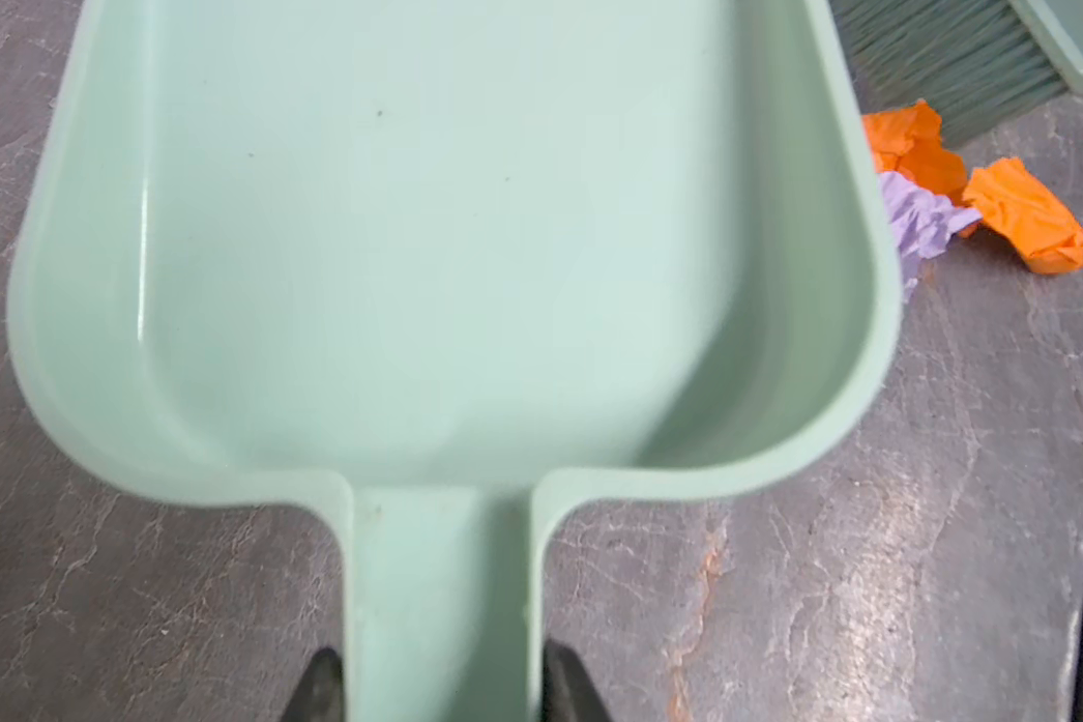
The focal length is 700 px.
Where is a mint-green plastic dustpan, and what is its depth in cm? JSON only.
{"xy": [457, 257], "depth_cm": 13.8}
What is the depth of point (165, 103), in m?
0.147
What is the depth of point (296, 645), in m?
0.256
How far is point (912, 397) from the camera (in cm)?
29.5
